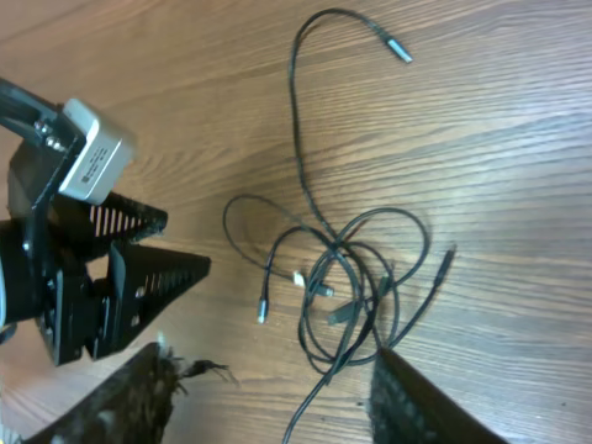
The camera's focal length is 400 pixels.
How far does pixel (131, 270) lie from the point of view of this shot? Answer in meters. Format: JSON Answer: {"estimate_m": 0.205}
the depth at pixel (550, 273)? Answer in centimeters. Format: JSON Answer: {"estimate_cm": 34.9}
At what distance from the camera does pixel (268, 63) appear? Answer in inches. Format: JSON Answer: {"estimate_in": 18.5}
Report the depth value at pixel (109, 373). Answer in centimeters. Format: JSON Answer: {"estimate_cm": 64.8}
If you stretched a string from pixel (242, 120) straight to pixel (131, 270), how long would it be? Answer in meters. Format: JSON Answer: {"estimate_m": 0.324}
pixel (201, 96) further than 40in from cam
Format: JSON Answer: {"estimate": false}
